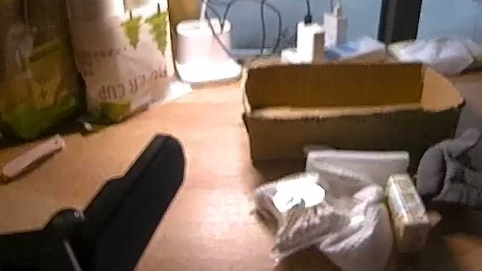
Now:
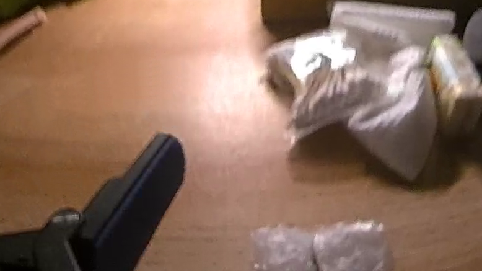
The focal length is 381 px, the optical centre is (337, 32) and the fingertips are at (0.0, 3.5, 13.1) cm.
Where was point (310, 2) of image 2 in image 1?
[290, 146]
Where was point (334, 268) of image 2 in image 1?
out of view
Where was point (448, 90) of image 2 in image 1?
[399, 218]
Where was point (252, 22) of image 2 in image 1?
[243, 163]
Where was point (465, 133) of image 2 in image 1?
[415, 250]
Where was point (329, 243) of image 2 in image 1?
out of view
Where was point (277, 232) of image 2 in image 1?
out of view
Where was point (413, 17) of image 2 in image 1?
[374, 158]
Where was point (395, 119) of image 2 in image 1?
[356, 243]
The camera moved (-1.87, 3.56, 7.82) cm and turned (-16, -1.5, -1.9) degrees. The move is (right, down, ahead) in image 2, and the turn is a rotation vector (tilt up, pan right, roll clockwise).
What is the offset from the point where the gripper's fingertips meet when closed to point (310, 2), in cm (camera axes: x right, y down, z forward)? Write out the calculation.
In image 1: (290, 146)
Lens distortion: too large to triangulate
Depth by eye ≈ 34.8 cm
Right of the camera = (x - centre x) · depth / focal length = (310 - 337) · 34.8 / 381 = -2.5 cm
Down from the camera = (y - centre y) · depth / focal length = (2 - 32) · 34.8 / 381 = -2.7 cm
From the fingertips = (right, down, depth) - fingertips = (-2.5, -2.7, 34.8) - (0.0, 3.5, 13.1) = (-2.5, -6.2, 21.7) cm
Is that point where the fingertips would close? no
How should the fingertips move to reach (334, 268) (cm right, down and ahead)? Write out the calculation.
In image 1: out of view, so can't triangulate
Depth by eye ≈ 15.0 cm
Right of the camera ≈ -0.2 cm
Down from the camera ≈ 10.8 cm
From the fingertips = (right, down, depth) - fingertips = (-0.2, 10.8, 15.0) - (0.0, 3.5, 13.1) = (-0.2, 7.3, 1.9) cm
Is that point where the fingertips would close? no
